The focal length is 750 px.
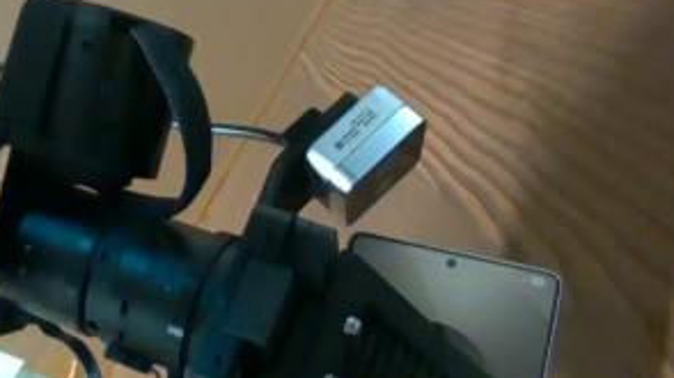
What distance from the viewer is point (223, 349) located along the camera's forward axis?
23.8 cm

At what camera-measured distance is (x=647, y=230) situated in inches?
12.37

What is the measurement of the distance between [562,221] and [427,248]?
3.49 inches

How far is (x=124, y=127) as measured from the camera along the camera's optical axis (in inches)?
10.59

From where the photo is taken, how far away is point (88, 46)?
0.870 ft

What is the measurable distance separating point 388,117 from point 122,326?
0.407 ft

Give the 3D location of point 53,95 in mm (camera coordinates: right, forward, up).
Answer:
(-104, 265, 35)

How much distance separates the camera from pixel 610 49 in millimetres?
384

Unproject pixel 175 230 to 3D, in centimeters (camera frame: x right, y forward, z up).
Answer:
(-6.1, 27.5, -1.5)

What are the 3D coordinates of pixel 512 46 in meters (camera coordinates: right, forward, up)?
(0.094, 0.452, 0.077)

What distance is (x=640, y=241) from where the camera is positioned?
0.313 metres

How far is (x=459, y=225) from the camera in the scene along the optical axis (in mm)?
414

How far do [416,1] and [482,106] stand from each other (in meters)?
0.170

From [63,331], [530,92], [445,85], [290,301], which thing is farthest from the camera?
[445,85]

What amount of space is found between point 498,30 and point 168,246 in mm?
279

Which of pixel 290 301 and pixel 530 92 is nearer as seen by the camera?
pixel 290 301

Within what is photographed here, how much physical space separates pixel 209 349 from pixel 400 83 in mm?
345

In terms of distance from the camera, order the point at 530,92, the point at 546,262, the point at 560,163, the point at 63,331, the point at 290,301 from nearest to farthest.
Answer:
1. the point at 290,301
2. the point at 63,331
3. the point at 546,262
4. the point at 560,163
5. the point at 530,92

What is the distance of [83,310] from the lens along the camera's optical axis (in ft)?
0.859

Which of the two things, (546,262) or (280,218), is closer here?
(280,218)

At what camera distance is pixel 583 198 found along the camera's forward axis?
1.148 ft

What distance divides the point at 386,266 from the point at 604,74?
0.514ft

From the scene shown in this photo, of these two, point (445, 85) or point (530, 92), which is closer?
point (530, 92)
